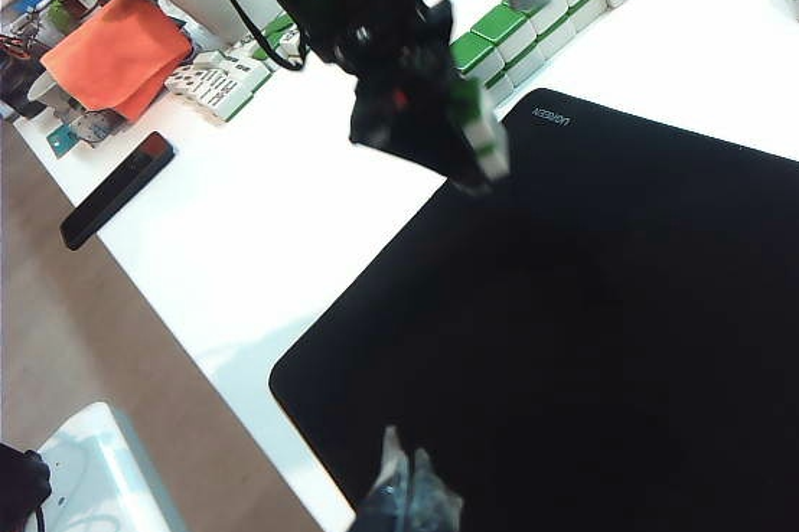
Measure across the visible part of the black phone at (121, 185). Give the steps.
Real size ≈ 15.7 cm
Opposite edges: (64, 242), (167, 141)
Size in the image = √((167 - 64)² + (242 - 141)²) = 144 px
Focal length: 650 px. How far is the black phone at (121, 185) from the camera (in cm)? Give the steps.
Distance from the camera = focal length · real size / size in the image = 650 · 15.7 / 144 = 70.9 cm
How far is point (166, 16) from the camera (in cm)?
89.5
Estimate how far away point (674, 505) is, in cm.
27.1
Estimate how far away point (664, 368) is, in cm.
30.9
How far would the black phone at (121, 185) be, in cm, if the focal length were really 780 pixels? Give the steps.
Distance from the camera = focal length · real size / size in the image = 780 · 15.7 / 144 = 85.0 cm
